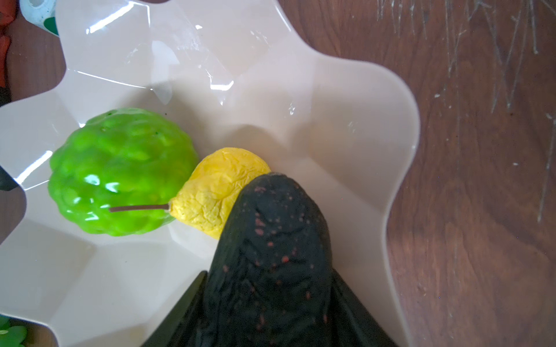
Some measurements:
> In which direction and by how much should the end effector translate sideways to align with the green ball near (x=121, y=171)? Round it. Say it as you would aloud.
Left by seven centimetres.
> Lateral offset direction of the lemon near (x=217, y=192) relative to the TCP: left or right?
Left.
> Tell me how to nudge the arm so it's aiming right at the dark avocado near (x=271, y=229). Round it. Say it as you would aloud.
Right by zero centimetres, up by four centimetres.
